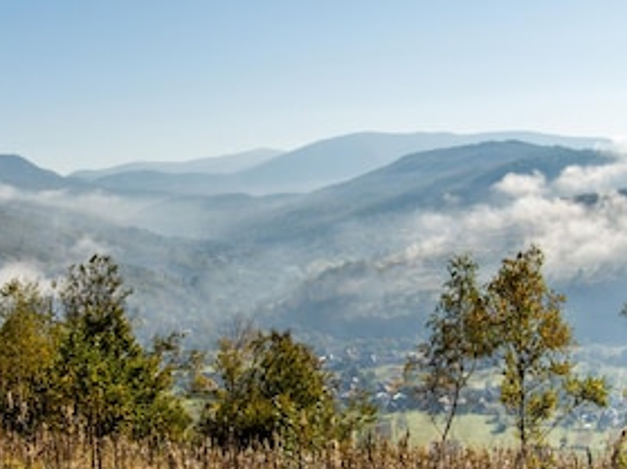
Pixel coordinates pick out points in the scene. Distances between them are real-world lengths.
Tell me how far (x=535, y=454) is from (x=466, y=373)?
111ft

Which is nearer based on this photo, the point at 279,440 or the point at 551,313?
the point at 279,440

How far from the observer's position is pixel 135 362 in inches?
1406

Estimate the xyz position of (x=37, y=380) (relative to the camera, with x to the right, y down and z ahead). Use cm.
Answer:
(-1090, 579, 3015)

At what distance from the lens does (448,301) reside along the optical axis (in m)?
48.6

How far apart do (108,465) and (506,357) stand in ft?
106

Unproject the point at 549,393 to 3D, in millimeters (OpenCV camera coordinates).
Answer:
(13188, 9010, 43695)

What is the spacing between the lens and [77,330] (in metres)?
35.0

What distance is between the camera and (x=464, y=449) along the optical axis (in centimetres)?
1969

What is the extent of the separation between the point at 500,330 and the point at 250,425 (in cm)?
1477

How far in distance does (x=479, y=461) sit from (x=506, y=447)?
4.45 ft

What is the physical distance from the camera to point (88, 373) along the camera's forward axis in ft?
96.0

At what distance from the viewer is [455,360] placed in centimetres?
4897

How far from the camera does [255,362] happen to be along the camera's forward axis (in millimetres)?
46593

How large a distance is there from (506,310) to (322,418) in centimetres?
1206

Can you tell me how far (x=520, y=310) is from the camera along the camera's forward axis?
139ft

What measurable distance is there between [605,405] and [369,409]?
1266 centimetres

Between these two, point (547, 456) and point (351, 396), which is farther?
point (351, 396)

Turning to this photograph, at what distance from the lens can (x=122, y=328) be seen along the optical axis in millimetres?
39904

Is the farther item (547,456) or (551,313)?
(551,313)

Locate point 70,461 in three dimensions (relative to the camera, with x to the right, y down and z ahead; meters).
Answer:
(-4.45, 4.17, 13.97)
